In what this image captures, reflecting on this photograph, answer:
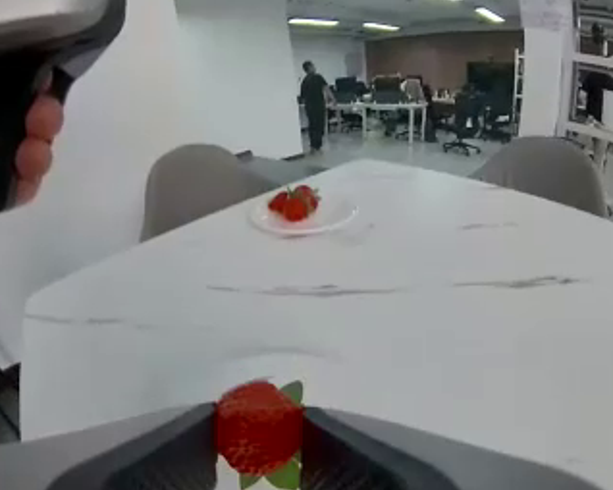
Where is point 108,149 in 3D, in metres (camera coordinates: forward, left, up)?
(0.794, 0.625, 0.323)

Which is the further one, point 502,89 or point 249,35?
point 502,89

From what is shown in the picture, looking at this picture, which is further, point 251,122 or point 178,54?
point 251,122

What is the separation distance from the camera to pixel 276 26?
12.156 feet

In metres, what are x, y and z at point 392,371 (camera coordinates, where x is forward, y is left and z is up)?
(0.191, -0.062, -0.087)

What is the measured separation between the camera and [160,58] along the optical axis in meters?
0.914

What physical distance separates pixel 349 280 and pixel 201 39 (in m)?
4.186

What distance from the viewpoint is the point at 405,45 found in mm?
5064

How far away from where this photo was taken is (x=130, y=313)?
256mm

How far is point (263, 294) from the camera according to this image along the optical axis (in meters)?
0.275

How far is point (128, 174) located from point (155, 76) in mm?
390

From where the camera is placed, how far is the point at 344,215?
0.412m

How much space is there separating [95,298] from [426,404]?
0.343m

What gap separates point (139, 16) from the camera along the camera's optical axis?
31.72 inches

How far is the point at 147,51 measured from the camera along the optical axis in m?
0.863

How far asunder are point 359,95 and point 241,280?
230.15 inches

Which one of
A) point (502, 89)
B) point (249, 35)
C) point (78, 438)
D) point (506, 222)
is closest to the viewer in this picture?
point (78, 438)

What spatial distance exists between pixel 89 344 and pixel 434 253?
0.369 m

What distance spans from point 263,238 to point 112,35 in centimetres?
30.5

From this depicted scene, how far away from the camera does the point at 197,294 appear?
28.0 cm

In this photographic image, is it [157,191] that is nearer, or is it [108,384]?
[108,384]

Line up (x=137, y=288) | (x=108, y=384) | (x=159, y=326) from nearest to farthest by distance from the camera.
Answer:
(x=108, y=384), (x=159, y=326), (x=137, y=288)

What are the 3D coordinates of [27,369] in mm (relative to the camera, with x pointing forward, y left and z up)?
(184, 259, -114)
